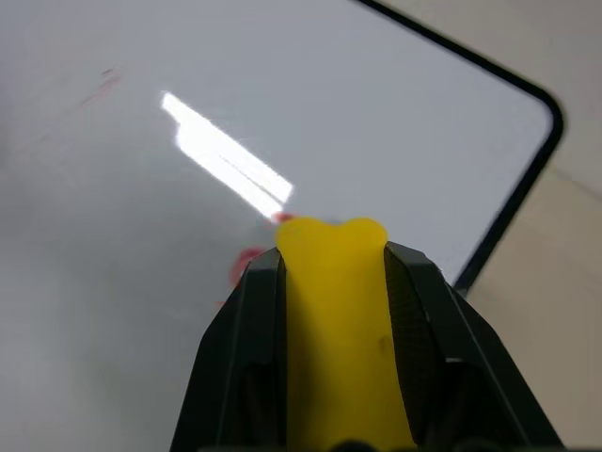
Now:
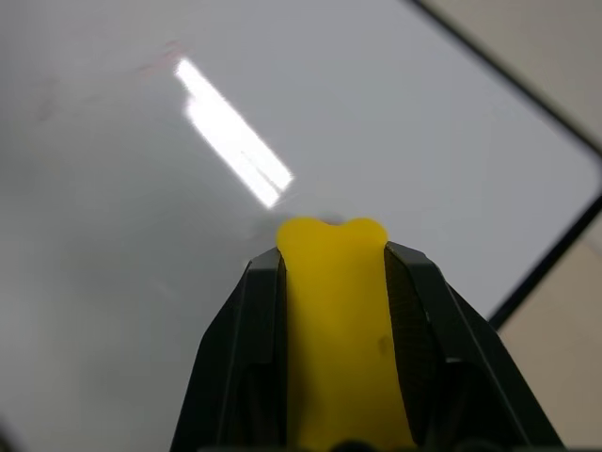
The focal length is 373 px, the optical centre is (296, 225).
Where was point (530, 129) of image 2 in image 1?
[473, 76]
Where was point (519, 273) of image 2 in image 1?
[484, 213]
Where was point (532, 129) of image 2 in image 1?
[475, 75]
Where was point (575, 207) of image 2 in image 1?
[529, 141]
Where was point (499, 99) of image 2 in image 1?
[438, 54]
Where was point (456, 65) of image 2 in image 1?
[391, 31]
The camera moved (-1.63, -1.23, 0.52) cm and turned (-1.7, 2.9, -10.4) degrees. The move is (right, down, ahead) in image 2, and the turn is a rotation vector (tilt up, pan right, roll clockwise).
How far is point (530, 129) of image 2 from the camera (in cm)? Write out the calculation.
In image 1: (473, 76)
Lens distortion: small
Without the rotation = (473, 76) rotated by (1.7, -2.9, 10.4) degrees = (477, 99)
Disparity in x = 477 - 530 = -53 px
Pixels from centre = 477 - 296 = 181 px
Depth = (focal length · move right - pixels from centre · move ahead) / disparity = (373 · (-1.63) - 181 · 0.52) / (-53) = (-607.99 - 94.12) / (-53) = -702.11 / (-53) = 13.2 cm
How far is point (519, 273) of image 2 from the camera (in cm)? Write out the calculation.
In image 1: (484, 213)
Lens distortion: small
Without the rotation = (484, 213) rotated by (1.7, -2.9, 10.4) degrees = (461, 234)
Disparity in x = 461 - 519 = -58 px
Pixels from centre = 461 - 296 = 165 px
Depth = (focal length · move right - pixels from centre · move ahead) / disparity = (373 · (-1.63) - 165 · 0.52) / (-58) = (-607.99 - 85.8) / (-58) = -693.79 / (-58) = 12.0 cm
